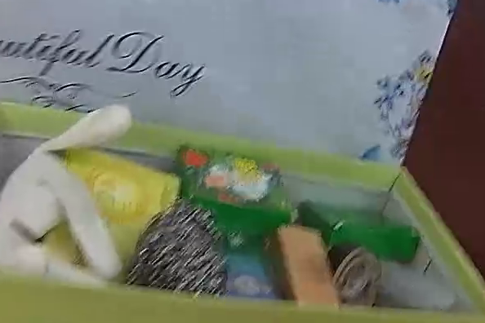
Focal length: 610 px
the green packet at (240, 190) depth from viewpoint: 0.343 meters
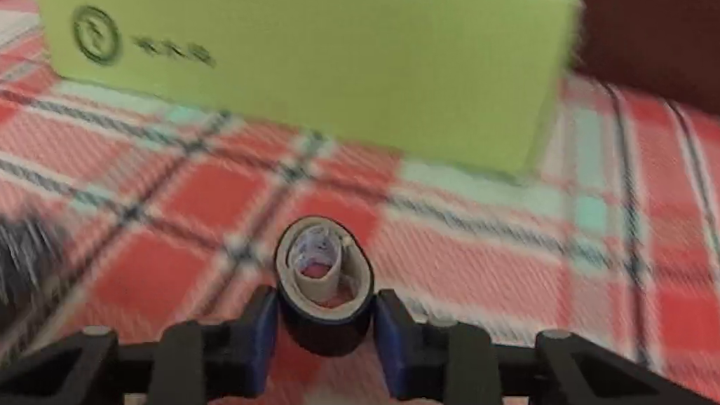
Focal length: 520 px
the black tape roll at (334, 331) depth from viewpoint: 0.132 meters
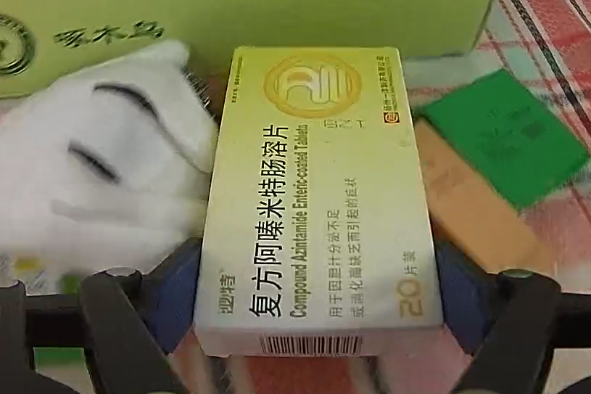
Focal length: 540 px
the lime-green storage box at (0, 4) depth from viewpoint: 0.184 meters
